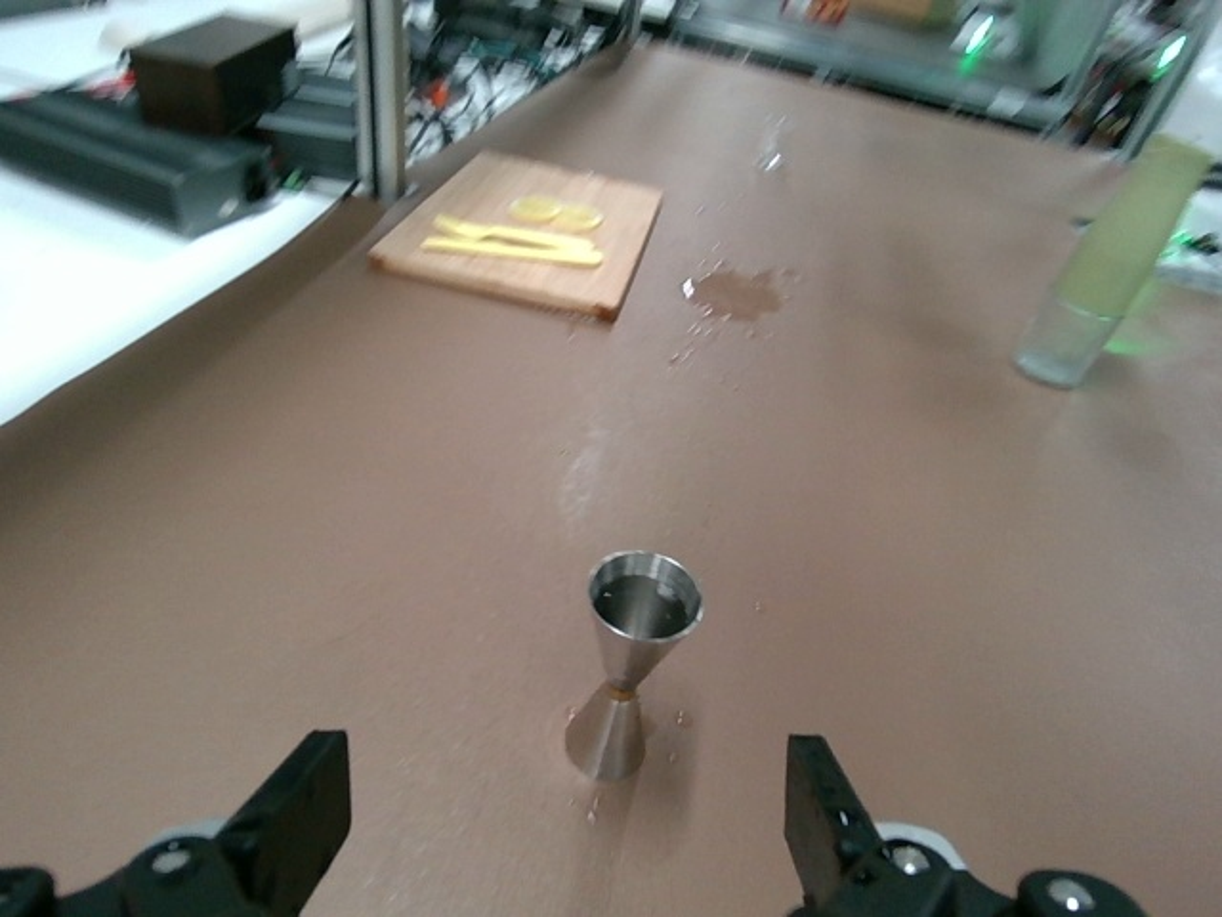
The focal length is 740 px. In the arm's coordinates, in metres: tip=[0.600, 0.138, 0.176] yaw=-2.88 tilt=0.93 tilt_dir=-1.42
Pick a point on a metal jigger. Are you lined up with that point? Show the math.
Metal jigger: at (636, 663)
Spot straight below the gripper: below the image
Offset right in the image: about 0.034 m
Offset up in the image: about 0.091 m
Image right, in the arm's axes = (cos(yaw), sin(yaw)) = (cos(-2.88), sin(-2.88)) = (-0.966, -0.259)
Image up, in the arm's axes = (-sin(yaw), cos(yaw)) = (0.259, -0.966)
Move = offset right * image right + offset up * image up = 0.034 * (-0.966, -0.259) + 0.091 * (0.259, -0.966) = (-0.009, -0.097) m
Target = tip + move = (0.600, 0.138) + (-0.009, -0.097) = (0.591, 0.041) m
Length of the move = sqrt((-0.009)^2 + (-0.097)^2) = 0.097 m
Lined up (within 0.02 m)? 0.097 >= 0.02, so no
